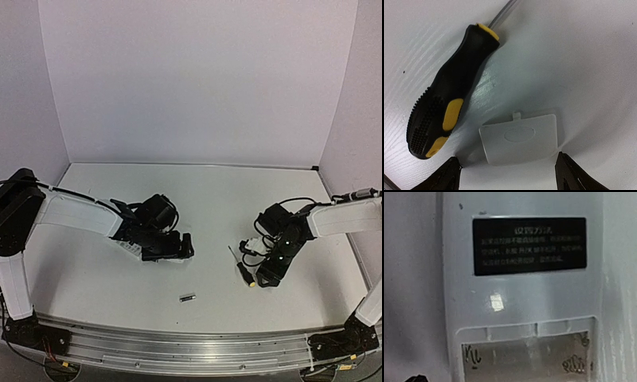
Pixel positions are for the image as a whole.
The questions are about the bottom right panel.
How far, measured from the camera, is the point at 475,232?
9.3 centimetres

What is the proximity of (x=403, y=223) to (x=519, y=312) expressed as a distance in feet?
0.163

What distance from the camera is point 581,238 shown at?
0.101 meters

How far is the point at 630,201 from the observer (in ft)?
0.399

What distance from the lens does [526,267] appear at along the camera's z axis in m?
0.099

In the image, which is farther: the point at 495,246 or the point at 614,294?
the point at 614,294

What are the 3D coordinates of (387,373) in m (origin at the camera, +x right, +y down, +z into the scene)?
(-0.048, 0.034, 0.113)

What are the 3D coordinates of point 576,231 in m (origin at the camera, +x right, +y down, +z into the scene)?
(0.022, -0.018, 0.101)

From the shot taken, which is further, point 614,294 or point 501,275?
point 614,294

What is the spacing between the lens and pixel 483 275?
9.6 cm

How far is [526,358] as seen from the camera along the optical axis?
10.8cm

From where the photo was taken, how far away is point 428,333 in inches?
4.48

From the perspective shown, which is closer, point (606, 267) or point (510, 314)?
point (510, 314)

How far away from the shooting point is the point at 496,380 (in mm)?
107

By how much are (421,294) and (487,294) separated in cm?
2.8

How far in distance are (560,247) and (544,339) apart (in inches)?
1.27
